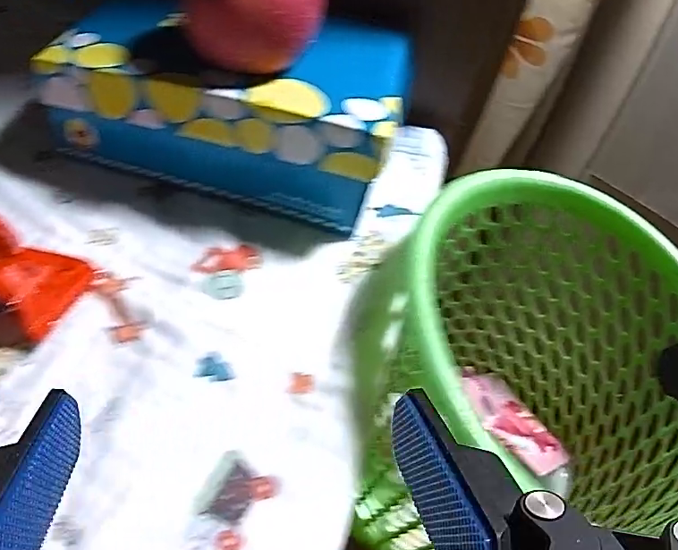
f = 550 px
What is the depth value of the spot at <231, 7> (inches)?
10.2 inches
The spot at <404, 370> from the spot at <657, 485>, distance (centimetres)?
22.0 centimetres
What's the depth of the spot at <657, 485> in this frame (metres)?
0.321 metres
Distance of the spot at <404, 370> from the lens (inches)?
11.4 inches
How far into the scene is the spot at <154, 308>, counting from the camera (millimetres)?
285 millimetres
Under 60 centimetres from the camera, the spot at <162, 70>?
yes
